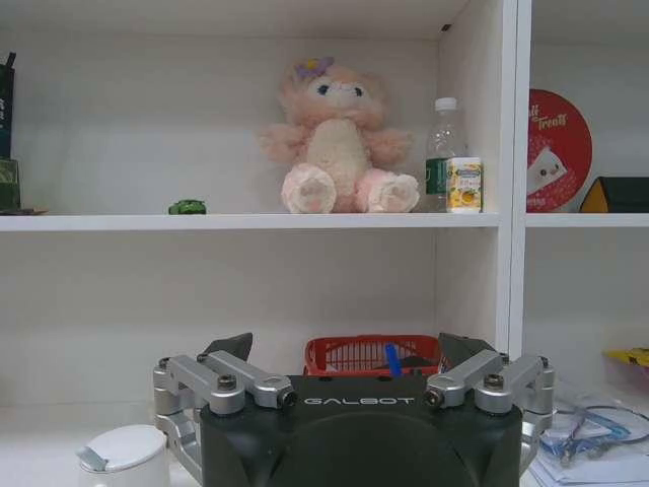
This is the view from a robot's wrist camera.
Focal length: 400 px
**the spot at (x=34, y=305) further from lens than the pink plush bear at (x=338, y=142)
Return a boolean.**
true

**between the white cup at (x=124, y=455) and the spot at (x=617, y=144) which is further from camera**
the spot at (x=617, y=144)

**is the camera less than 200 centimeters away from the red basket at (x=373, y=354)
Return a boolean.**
true

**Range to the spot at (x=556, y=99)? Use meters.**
around 0.693 meters

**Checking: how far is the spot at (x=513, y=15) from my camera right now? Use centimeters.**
around 51.2 centimeters

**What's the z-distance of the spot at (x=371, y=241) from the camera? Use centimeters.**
around 76.6 centimeters

